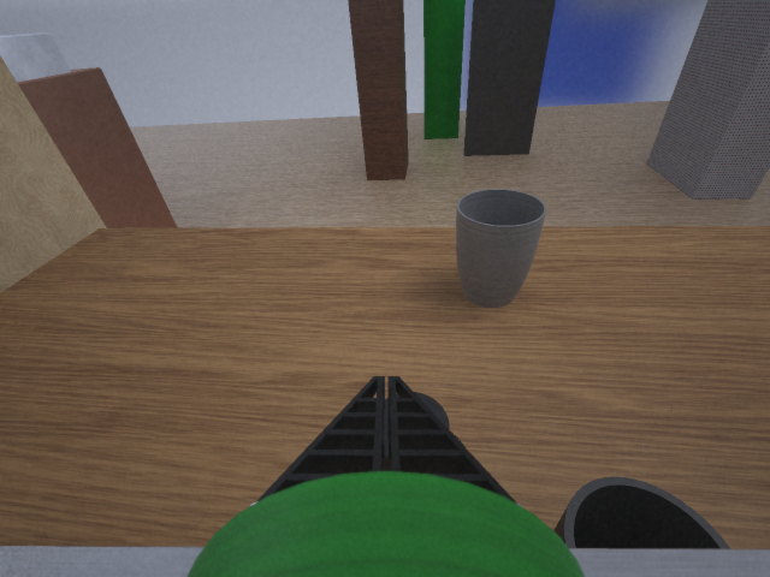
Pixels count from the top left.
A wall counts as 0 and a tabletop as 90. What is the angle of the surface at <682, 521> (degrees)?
0 deg.
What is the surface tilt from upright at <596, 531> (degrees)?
1 deg.
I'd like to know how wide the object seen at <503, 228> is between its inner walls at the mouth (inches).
3.0 in.
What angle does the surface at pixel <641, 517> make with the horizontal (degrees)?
90 deg.
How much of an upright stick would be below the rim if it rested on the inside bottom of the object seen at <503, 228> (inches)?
3.7 in.
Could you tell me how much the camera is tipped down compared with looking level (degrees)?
38 deg.
